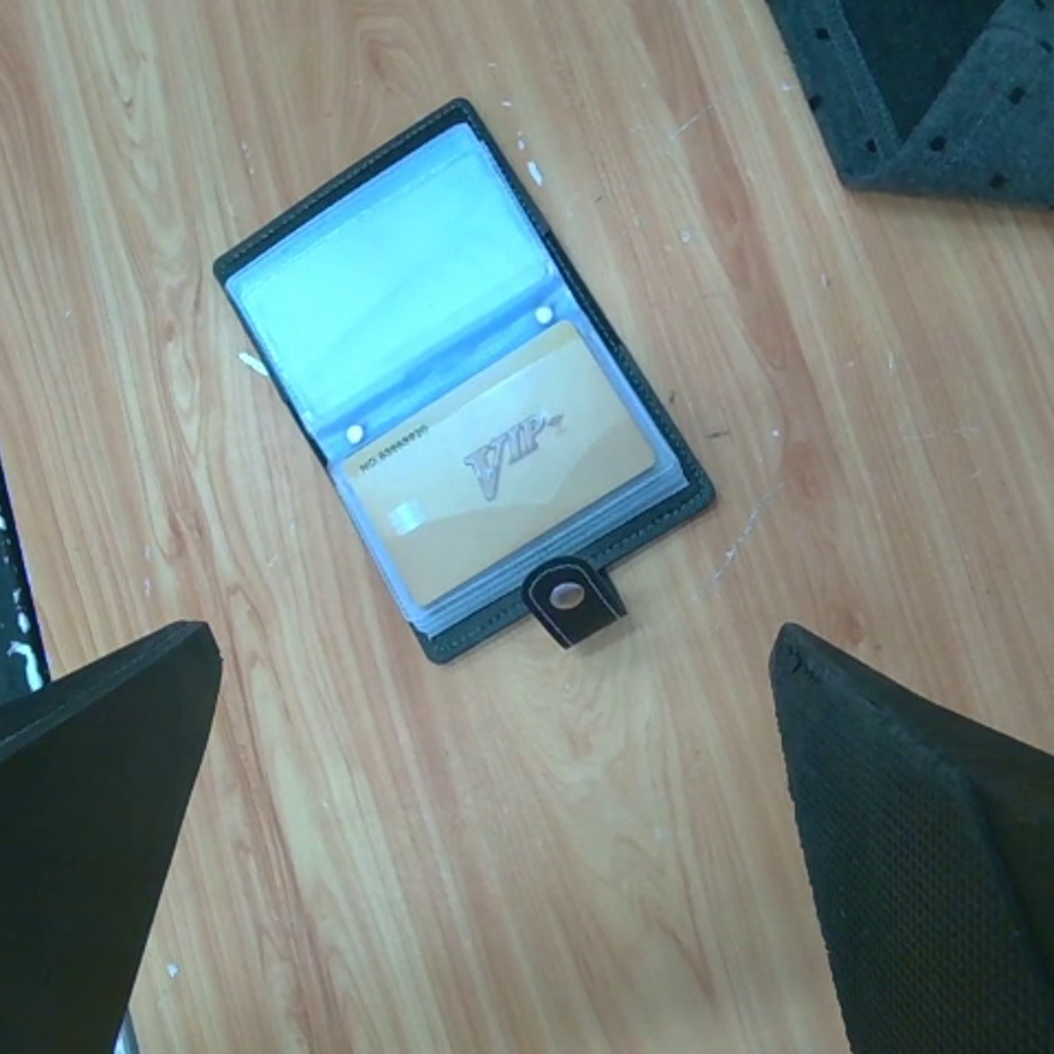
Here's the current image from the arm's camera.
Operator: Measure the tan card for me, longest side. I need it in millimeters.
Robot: The physical length of the tan card comes to roughly 84 mm.
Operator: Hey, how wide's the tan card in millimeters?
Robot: The estimated width of the tan card is 53 mm.
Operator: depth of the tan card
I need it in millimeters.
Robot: In camera coordinates, the tan card has a depth of 288 mm.
